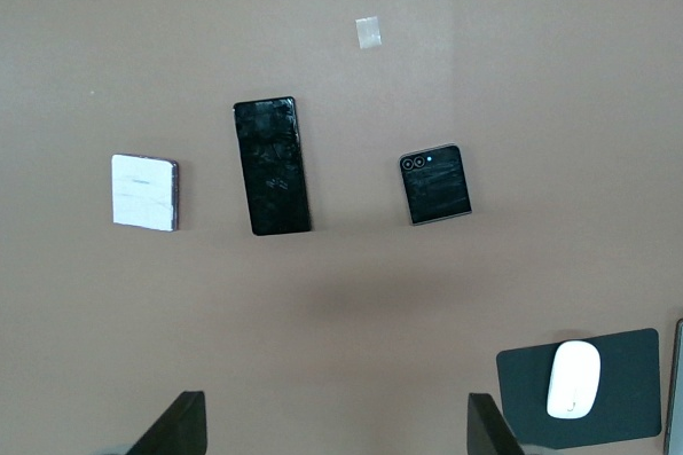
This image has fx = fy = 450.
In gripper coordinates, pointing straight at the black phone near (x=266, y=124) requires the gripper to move up.
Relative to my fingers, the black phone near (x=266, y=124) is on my left.
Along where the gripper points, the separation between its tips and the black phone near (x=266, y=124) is 14 in.
